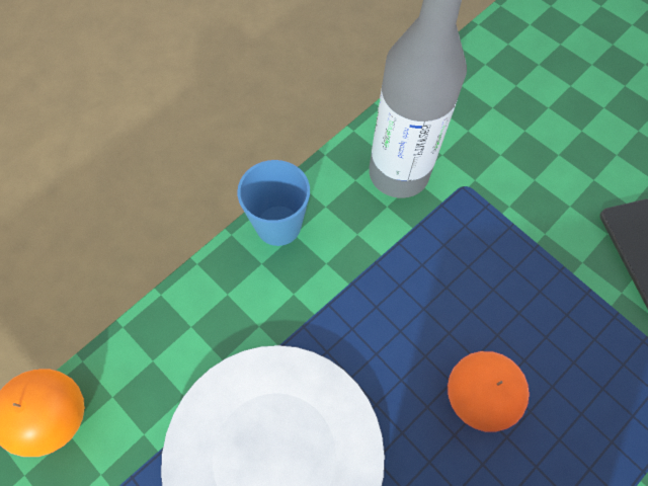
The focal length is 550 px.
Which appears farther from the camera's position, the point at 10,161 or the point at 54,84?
the point at 54,84

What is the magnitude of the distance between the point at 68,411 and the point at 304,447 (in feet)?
0.736

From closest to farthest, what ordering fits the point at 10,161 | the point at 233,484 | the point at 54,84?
the point at 233,484, the point at 10,161, the point at 54,84

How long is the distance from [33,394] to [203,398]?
152mm

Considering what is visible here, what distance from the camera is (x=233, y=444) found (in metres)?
0.548

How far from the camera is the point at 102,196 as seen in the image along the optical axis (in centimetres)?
138.4

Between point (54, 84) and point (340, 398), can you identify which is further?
point (54, 84)

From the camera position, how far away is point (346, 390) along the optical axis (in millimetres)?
558

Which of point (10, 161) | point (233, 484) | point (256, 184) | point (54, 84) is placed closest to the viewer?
point (233, 484)

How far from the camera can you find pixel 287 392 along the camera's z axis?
22.40 inches

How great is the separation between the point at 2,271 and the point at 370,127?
1023mm

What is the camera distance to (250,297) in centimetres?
61.7

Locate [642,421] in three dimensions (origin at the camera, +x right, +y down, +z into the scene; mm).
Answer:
(325, 182, 565)

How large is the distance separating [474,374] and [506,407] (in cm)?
4.0

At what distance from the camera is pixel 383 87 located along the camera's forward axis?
541mm

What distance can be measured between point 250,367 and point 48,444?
0.195 m

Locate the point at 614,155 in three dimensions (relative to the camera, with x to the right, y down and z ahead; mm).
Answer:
(367, -111, 701)

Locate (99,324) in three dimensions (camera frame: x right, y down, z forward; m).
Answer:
(-0.505, 0.183, 1.247)

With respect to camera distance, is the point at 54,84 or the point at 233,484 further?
the point at 54,84

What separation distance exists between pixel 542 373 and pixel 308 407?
249 mm

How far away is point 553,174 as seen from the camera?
68.8 cm

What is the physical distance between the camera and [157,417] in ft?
1.843

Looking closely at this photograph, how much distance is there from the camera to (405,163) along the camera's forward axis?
0.603 metres
